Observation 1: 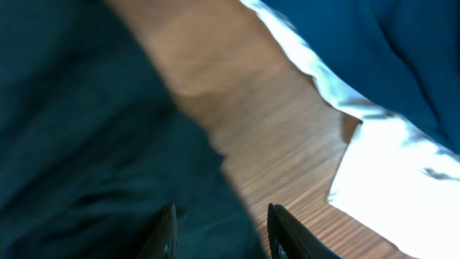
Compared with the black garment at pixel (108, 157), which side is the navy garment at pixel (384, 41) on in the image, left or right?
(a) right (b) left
a
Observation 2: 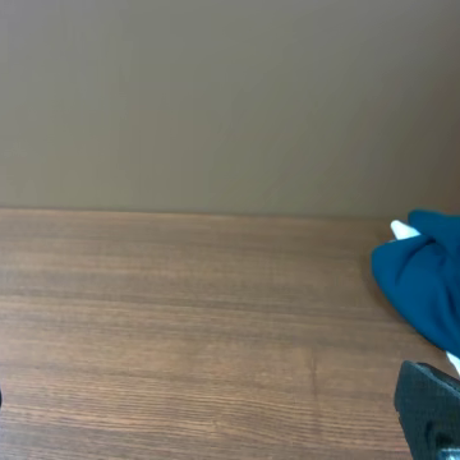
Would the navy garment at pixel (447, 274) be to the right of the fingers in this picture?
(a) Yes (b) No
a
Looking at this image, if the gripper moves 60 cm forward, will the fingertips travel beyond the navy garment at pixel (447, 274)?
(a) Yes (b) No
a
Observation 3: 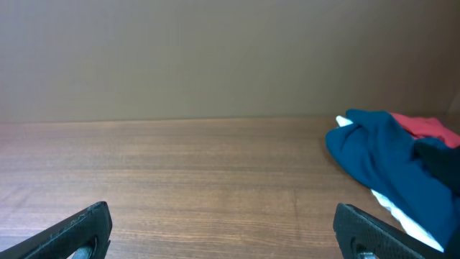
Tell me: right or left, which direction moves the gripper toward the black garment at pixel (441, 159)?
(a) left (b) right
b
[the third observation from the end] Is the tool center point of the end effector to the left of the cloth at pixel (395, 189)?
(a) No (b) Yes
b
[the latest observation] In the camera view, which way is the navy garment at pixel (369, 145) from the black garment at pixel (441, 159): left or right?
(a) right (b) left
b
